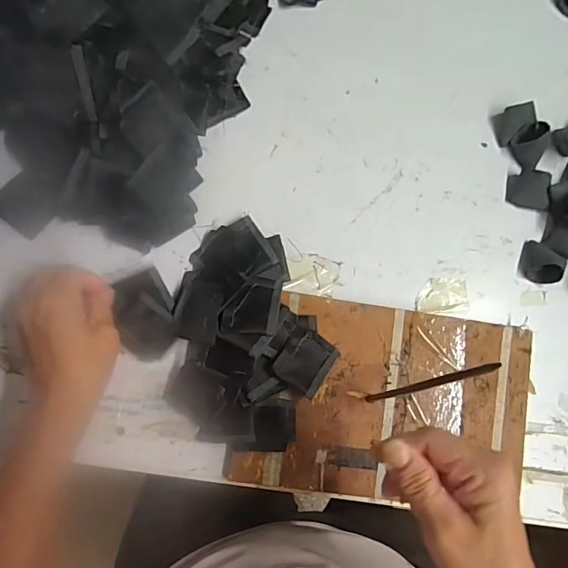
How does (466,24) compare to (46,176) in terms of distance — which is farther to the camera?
(466,24)

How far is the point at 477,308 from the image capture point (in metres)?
0.445

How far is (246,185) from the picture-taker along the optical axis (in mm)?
468

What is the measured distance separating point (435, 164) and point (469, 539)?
383mm

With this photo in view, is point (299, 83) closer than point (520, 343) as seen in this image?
No

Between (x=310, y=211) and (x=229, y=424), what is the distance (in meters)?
0.224

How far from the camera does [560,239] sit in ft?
1.510

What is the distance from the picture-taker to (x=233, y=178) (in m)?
0.468

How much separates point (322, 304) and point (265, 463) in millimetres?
156

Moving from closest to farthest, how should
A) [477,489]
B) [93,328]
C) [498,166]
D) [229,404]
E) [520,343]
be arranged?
[477,489], [93,328], [229,404], [520,343], [498,166]

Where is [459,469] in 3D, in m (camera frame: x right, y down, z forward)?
(0.093, 0.098, 0.220)

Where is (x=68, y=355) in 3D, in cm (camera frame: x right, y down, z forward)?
(-15.2, 5.4, 32.4)

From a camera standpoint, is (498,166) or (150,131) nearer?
(150,131)

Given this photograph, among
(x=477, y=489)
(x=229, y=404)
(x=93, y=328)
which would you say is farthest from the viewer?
(x=229, y=404)

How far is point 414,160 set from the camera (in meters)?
0.488

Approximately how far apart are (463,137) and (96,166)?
0.364 meters

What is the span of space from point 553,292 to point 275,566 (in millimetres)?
381

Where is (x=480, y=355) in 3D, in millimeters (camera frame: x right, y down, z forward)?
(192, 72, 424)

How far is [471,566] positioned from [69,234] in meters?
0.417

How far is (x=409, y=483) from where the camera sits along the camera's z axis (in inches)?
8.89

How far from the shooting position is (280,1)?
52.7cm

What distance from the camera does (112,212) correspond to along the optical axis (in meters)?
0.435

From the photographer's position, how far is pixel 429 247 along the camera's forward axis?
0.466 meters
